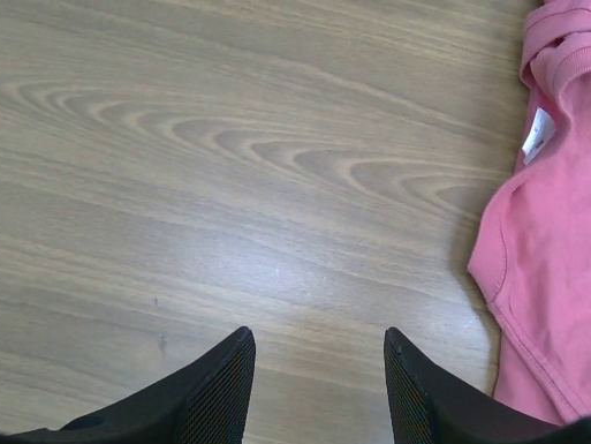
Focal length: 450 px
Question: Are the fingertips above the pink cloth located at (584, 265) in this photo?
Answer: No.

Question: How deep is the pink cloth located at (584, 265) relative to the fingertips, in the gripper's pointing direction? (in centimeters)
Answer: 11.0 centimeters in the pointing direction.

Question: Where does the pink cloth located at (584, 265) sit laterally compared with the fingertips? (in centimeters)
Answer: It comes to 16.5 centimeters right.

